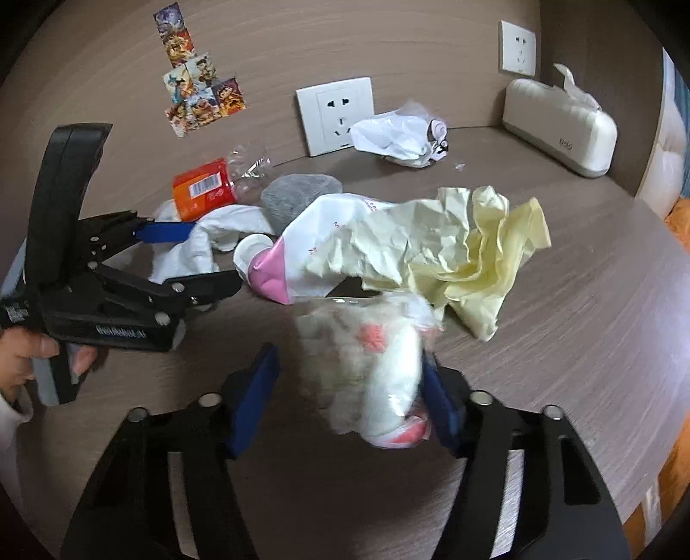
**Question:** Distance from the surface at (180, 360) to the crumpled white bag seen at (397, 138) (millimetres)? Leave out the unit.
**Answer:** 243

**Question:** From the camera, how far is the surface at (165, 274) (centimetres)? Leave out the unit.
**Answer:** 19.0

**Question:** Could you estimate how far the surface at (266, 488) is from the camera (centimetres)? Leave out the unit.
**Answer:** 9.1

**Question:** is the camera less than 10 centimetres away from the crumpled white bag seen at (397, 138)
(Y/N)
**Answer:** N.

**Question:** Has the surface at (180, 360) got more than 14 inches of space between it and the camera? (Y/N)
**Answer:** N.

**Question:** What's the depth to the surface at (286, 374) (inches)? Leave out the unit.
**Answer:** 5.0

